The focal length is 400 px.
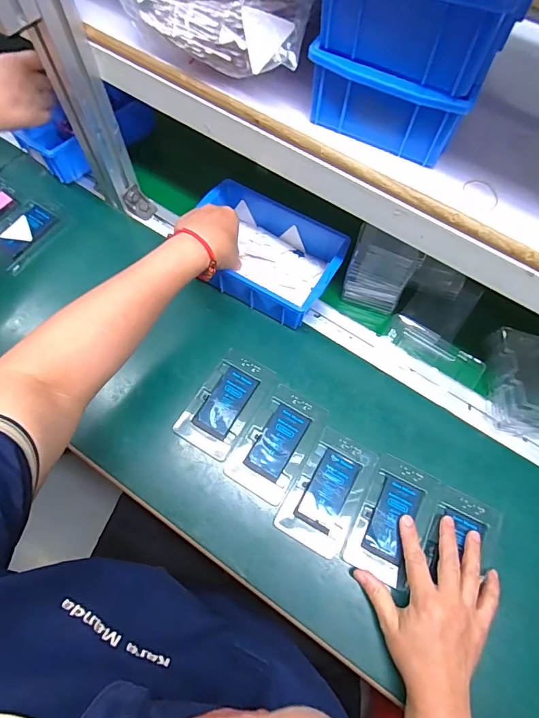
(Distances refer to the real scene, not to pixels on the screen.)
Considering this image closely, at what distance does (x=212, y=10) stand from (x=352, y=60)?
13.2 cm

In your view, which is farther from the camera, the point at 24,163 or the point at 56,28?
the point at 24,163

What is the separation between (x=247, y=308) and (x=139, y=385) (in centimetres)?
17.4

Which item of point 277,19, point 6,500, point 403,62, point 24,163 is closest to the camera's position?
point 6,500

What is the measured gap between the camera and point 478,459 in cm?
48.6

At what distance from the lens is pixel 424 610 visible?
0.39 m

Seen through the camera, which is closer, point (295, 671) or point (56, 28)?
point (295, 671)

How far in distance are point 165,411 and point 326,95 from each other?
376mm

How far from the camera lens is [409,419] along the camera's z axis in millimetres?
500

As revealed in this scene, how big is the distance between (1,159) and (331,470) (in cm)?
70.6

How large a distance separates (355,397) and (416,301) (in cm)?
16.9

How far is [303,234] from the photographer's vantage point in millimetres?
576

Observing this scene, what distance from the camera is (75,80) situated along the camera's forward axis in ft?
1.45

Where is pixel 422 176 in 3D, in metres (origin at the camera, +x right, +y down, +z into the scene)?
(0.136, -0.163, 0.360)

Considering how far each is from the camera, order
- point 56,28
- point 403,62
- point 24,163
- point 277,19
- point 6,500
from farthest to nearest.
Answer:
1. point 24,163
2. point 56,28
3. point 277,19
4. point 403,62
5. point 6,500

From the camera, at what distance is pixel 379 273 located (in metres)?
0.51

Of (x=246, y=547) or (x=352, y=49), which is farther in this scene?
(x=246, y=547)

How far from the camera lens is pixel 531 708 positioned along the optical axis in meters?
0.41

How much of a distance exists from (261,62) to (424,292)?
354 mm

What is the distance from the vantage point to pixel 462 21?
0.25m

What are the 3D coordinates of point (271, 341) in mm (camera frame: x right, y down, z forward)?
(2, -24, 547)

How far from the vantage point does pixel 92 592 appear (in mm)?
261

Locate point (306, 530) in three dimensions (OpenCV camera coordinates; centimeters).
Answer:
(4.1, 19.0, 44.8)
